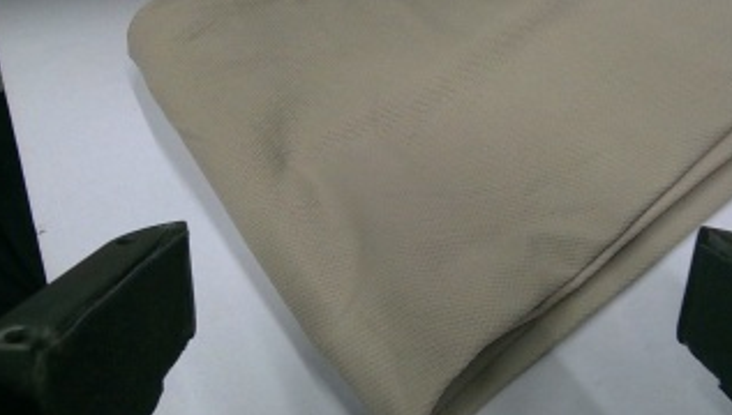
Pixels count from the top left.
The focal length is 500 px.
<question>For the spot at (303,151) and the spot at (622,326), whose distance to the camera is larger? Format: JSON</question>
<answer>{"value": "spot at (303,151)"}</answer>
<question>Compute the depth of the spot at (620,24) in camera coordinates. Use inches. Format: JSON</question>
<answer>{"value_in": 7.1}</answer>
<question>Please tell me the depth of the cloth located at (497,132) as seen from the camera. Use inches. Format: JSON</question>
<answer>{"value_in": 6.3}</answer>
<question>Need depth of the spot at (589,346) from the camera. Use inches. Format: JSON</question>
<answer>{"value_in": 4.8}</answer>
